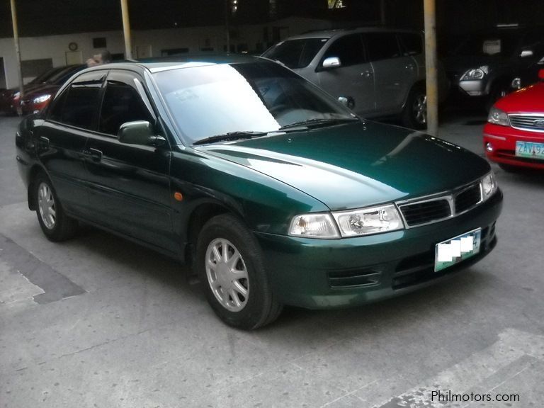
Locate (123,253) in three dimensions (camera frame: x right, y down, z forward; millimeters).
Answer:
(-1194, 396, 6176)

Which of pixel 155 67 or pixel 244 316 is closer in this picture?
pixel 244 316

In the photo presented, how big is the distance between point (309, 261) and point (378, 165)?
79cm

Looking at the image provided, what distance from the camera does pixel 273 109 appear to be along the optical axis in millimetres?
5152

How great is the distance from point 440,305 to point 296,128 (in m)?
1.47

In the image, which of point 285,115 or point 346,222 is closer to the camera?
point 346,222

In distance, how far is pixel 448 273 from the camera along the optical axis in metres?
4.23

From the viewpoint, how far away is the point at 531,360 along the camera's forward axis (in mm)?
3727

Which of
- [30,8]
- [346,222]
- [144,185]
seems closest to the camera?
[346,222]

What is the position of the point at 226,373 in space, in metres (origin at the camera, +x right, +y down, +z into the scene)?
(-0.23, 0.85, 3.83)

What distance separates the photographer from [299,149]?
14.9 feet

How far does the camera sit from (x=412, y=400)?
135 inches

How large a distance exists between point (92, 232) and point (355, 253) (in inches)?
143

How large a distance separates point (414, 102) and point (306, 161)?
814 cm

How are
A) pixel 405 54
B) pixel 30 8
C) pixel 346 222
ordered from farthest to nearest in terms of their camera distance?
pixel 30 8 > pixel 405 54 > pixel 346 222

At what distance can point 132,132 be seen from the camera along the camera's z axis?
4.76 m

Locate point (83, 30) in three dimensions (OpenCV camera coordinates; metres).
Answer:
(-6.84, -6.32, 27.89)

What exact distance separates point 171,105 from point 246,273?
1.37 meters

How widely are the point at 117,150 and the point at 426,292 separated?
7.44 feet

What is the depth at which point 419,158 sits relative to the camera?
4500 mm

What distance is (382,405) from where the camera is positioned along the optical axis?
3395mm

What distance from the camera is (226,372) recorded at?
3.85 meters
